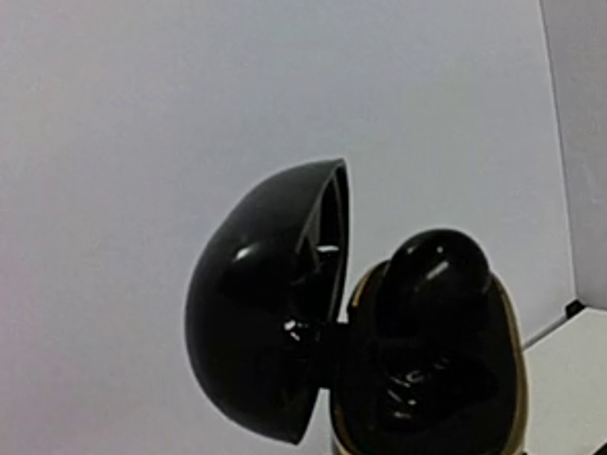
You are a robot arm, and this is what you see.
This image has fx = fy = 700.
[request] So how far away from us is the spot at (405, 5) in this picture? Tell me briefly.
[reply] Depth: 30.4 in.
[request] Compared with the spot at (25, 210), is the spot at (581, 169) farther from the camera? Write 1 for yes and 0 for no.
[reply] 1
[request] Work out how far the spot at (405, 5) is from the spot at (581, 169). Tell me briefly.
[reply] roughly 15.1 in
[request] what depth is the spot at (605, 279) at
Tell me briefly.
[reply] Roughly 38.5 in.
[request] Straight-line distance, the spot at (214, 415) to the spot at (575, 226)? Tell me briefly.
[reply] Looks like 24.2 in.
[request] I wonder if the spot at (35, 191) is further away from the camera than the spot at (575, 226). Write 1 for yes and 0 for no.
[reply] 0
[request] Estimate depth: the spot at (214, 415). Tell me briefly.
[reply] The depth is 27.5 in.
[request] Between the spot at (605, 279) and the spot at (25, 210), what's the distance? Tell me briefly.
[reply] It comes to 31.7 in.
